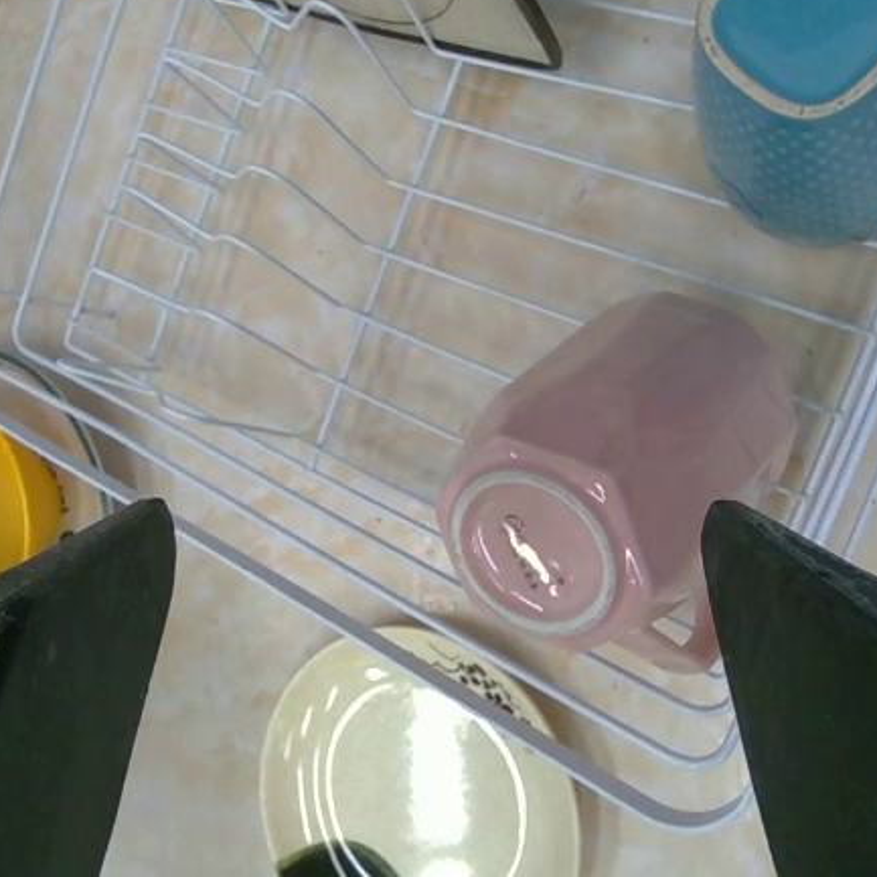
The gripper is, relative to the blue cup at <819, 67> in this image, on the left.
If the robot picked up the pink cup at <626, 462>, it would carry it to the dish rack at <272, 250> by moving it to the left in the frame.
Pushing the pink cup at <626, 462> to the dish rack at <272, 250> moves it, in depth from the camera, farther
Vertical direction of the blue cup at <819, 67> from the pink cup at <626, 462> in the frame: up
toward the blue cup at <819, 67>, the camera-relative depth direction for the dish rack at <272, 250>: closer
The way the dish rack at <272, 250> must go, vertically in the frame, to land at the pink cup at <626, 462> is down.
